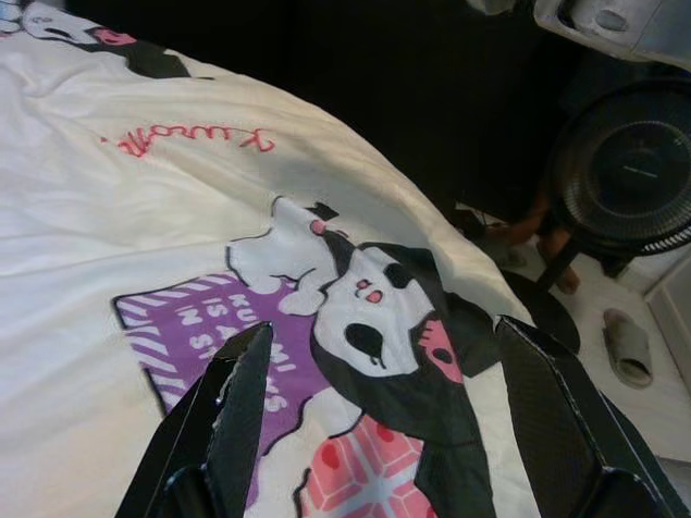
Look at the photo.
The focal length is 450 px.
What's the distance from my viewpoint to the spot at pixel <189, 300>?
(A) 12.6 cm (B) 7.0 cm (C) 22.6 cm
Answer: C
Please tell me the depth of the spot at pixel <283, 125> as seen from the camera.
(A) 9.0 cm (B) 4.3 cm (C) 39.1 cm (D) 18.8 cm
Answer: C
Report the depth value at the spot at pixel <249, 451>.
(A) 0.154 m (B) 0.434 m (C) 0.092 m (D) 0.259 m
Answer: C
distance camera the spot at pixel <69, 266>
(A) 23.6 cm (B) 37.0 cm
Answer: A
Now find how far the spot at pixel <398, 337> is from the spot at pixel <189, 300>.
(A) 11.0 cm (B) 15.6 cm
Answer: A
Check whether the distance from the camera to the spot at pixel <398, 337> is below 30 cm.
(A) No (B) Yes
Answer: B
